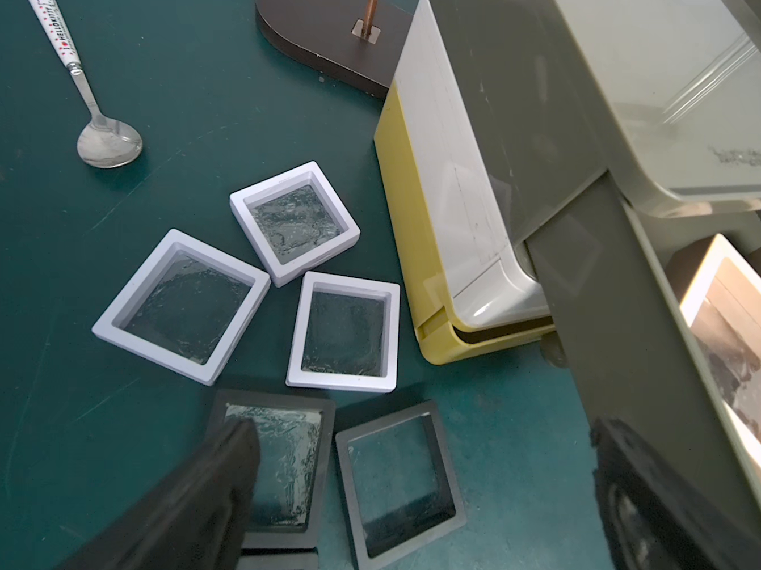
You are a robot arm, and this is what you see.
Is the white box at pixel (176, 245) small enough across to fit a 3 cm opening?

no

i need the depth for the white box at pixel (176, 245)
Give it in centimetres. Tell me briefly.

I'd estimate 24.4 cm.

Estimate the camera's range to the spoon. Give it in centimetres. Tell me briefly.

25.7 cm.

